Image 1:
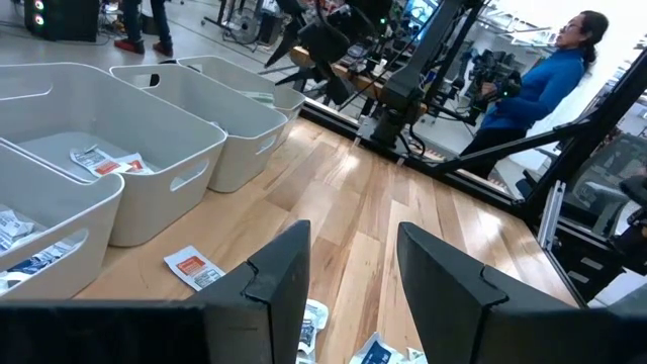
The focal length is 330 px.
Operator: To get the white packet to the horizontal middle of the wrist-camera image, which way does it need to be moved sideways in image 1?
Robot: Right
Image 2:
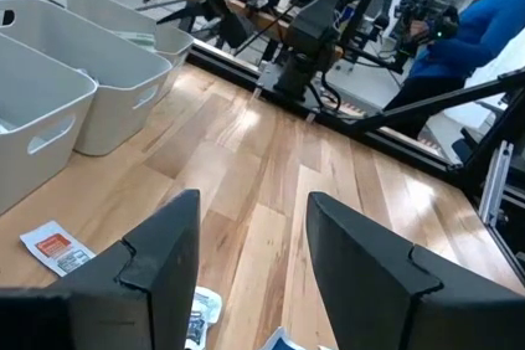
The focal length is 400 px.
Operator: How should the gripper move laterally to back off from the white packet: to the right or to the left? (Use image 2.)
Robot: Right
